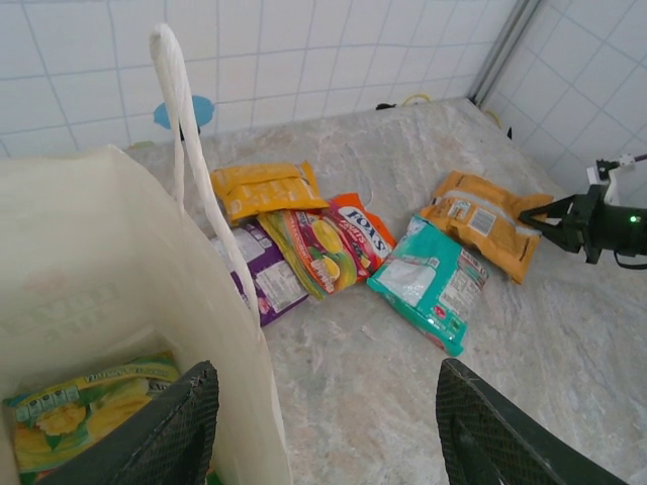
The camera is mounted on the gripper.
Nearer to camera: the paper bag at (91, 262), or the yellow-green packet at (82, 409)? the paper bag
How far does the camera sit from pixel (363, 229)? 52.4cm
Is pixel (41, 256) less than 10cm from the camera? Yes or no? no
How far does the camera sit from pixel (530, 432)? 6.0cm
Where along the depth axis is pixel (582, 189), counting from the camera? 75.1cm
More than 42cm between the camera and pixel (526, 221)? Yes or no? yes
